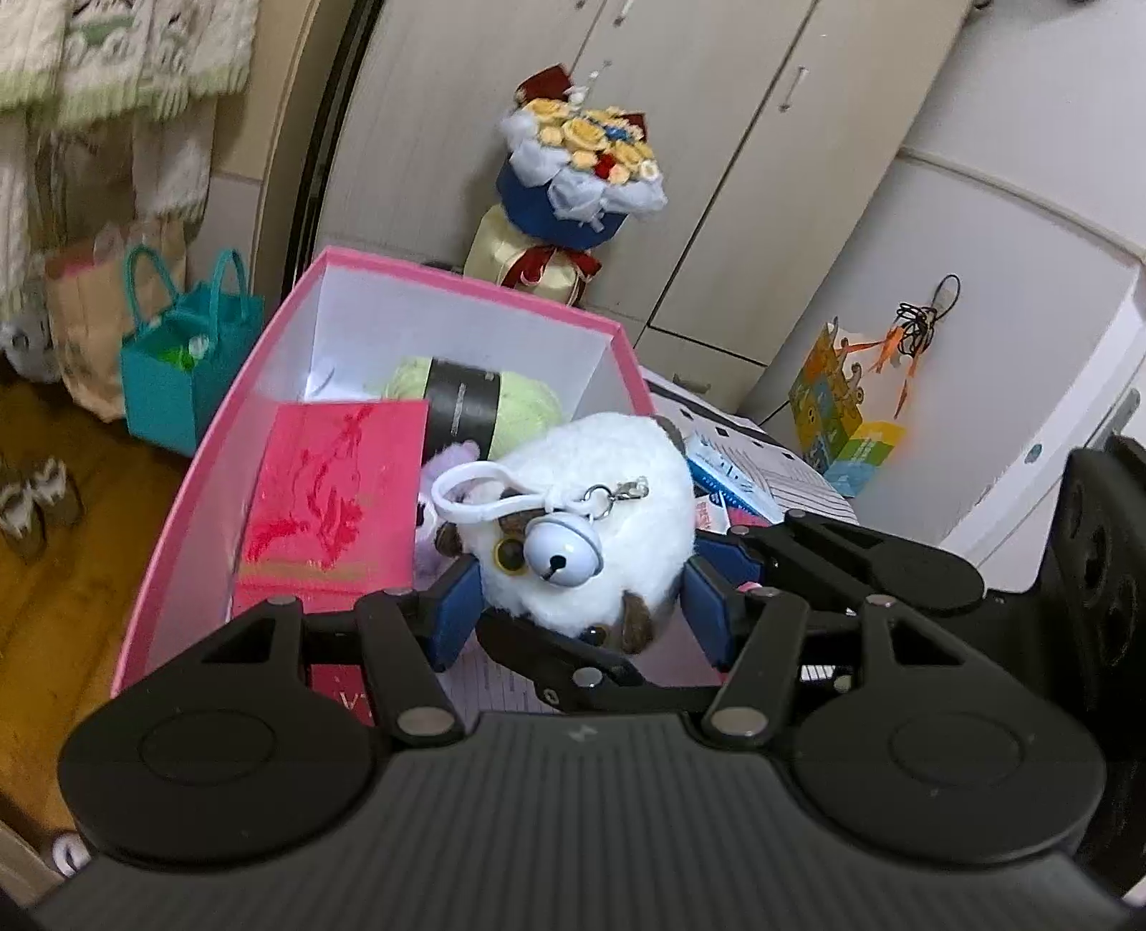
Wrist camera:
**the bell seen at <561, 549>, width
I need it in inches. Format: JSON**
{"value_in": 0.8}

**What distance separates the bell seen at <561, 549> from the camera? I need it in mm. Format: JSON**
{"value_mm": 134}

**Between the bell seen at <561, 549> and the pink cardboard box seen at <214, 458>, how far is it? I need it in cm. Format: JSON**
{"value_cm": 13.5}

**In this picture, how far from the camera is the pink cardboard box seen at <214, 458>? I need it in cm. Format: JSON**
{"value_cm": 16.5}

